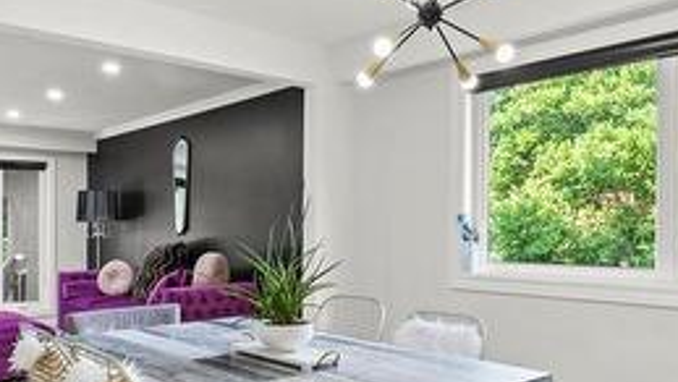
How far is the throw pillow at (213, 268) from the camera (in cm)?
532.0
